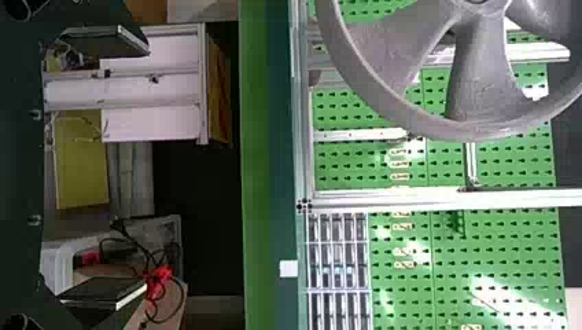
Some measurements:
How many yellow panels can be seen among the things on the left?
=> There is one yellow panel on the left.
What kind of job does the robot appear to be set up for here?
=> It may be set up to handle or mount the round gray part by the green board, though no clear action is visible.
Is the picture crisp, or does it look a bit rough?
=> It looks a bit rough, with soft low-resolution detail and some bright glare on the green board.
please estimate depth for the wheel at (481, 83)
=> 28.5 centimeters
If you stretched a string from the wheel at (481, 83) straight to the spot at pixel (428, 255), how long would it be?
=> 105.7 centimeters
